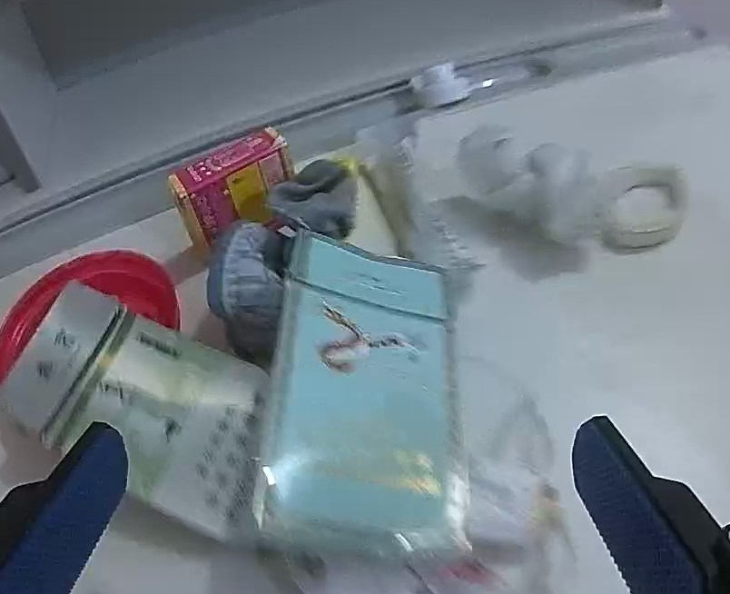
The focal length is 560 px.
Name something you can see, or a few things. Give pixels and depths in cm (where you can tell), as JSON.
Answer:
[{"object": "pink carton", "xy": [232, 188], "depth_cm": 22.4}, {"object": "red lid", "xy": [42, 297]}, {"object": "green-white tin", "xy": [133, 397], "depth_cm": 17.3}, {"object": "light blue box", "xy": [360, 379]}]

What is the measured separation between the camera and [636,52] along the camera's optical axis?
33.4 centimetres

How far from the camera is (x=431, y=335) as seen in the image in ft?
0.612

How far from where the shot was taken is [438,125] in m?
0.295

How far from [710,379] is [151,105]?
1.189 feet

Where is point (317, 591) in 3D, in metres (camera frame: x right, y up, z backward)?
(-0.014, -0.093, -0.158)

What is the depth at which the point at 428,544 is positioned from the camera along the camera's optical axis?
15.2 cm

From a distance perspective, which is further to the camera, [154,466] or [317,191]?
[317,191]

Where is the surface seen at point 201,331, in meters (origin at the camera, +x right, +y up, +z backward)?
(-0.069, -0.015, -0.228)

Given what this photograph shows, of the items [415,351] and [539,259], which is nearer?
[415,351]

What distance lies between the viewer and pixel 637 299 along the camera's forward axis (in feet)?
0.695

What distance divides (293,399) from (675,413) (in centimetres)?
13.7

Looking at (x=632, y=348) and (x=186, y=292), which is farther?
(x=186, y=292)

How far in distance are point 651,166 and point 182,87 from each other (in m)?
0.304

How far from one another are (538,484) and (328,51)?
1.025 ft

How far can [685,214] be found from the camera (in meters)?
0.235

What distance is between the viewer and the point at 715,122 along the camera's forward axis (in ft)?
0.914

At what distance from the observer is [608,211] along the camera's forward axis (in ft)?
0.792
